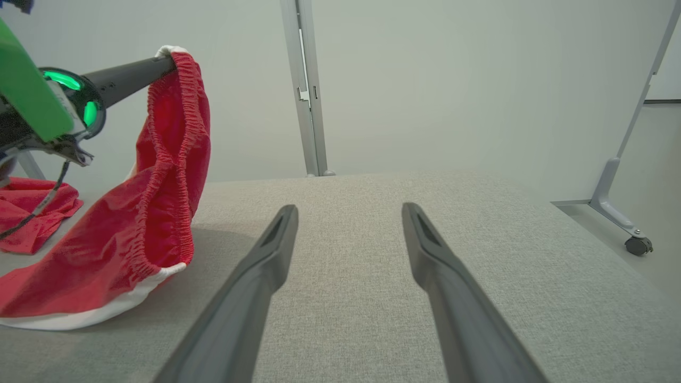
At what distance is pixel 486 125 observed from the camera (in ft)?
2.436

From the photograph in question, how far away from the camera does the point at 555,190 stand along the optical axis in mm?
830

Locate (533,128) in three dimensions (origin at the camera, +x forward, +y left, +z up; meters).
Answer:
(0.740, -0.551, 0.176)

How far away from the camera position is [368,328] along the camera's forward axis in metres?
0.225

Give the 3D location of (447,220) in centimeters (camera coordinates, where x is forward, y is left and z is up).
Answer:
(34.7, -14.0, -4.1)

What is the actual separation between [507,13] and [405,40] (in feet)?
0.818

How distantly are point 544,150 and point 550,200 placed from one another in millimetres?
189

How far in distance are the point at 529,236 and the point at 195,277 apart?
388mm

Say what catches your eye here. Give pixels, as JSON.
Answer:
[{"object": "lifted garment", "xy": [155, 213]}]

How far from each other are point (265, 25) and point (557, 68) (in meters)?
0.757

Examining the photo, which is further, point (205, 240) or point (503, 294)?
point (205, 240)

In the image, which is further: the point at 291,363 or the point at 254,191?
the point at 254,191

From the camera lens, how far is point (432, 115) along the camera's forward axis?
734 millimetres

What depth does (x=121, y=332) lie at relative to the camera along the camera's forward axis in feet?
0.761

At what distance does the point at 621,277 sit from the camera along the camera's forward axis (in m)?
0.255

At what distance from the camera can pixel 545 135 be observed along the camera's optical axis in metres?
0.747

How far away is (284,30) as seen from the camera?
0.639 m

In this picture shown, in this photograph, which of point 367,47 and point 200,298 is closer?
point 200,298
